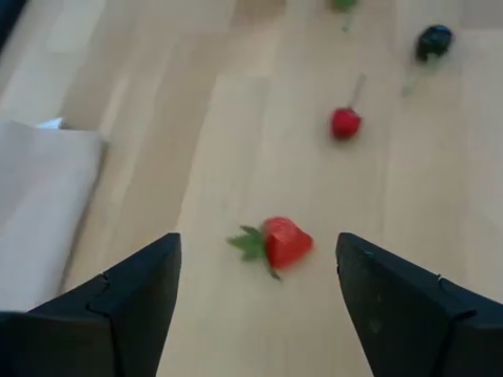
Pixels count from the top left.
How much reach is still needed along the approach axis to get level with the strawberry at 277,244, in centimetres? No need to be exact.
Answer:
9 centimetres or so.
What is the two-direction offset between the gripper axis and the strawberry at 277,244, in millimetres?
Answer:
Shift 19 millimetres to the right and 48 millimetres down.
